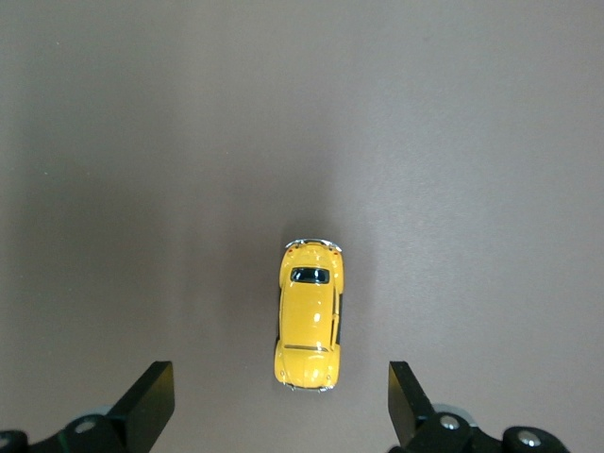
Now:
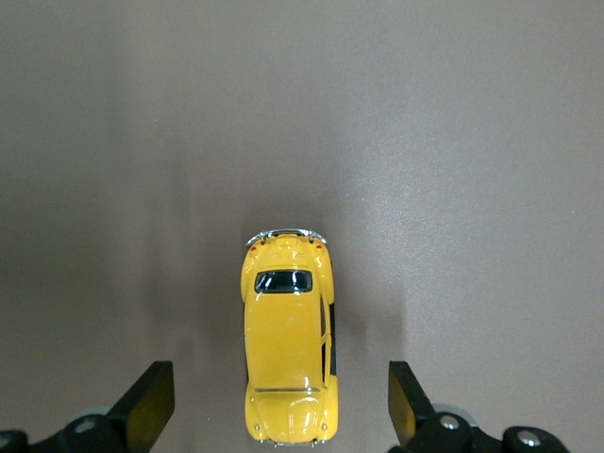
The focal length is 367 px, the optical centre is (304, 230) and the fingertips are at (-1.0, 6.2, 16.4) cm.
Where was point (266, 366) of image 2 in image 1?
[292, 333]
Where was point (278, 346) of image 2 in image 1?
[302, 318]
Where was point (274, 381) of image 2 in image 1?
[297, 342]
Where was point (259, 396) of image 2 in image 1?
[285, 351]
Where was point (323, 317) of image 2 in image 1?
[334, 302]
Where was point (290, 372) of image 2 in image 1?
[308, 336]
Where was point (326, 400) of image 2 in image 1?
[331, 359]
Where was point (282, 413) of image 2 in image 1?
[300, 365]
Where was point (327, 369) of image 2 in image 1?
[333, 337]
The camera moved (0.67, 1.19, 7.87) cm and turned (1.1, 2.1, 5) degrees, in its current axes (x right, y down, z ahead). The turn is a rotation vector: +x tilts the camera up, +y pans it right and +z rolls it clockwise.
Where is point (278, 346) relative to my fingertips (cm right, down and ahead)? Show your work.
In image 1: (302, 318)
Lens distortion: small
Corrected for the turn = (302, 318) rotated by (-1.1, -2.1, -5) degrees = (297, 326)
Parallax in y = 326 - 346 = -20 px
Pixels from centre = 326 - 230 = 96 px
Depth = (focal length × move down - pixels from centre × move ahead) / parallax = (367 × 1.19 - 96 × 7.87) / (-20) = (436.73 - 755.52) / (-20) = -318.79 / (-20) = 15.9 cm
Right of the camera = (x - centre x) × depth / focal length = (278 - 304) × 15.9 / 367 = -1.1 cm
Down from the camera = (y - centre y) × depth / focal length = (346 - 230) × 15.9 / 367 = 5.0 cm
From the fingertips = (right, down, depth) - fingertips = (-1.1, 5.0, 15.9) - (-1.0, 6.2, 16.4) = (-0.1, -1.2, -0.5) cm
Would the fingertips close on that exact spot? maybe
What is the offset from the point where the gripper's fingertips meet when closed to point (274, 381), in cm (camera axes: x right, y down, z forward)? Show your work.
In image 1: (297, 342)
Lens distortion: small
Corrected for the turn = (297, 342) rotated by (-1.1, -2.1, -5) degrees = (294, 351)
Parallax in y = 351 - 381 = -30 px
Pixels from centre = 351 - 230 = 121 px
Depth = (focal length × move down - pixels from centre × move ahead) / parallax = (367 × 1.19 - 121 × 7.87) / (-30) = (436.73 - 952.27) / (-30) = -515.54 / (-30) = 17.2 cm
Right of the camera = (x - centre x) × depth / focal length = (274 - 304) × 17.2 / 367 = -1.4 cm
Down from the camera = (y - centre y) × depth / focal length = (381 - 230) × 17.2 / 367 = 7.1 cm
From the fingertips = (right, down, depth) - fingertips = (-1.4, 7.1, 17.2) - (-1.0, 6.2, 16.4) = (-0.4, 0.9, 0.8) cm
Would the fingertips close on that exact spot? maybe
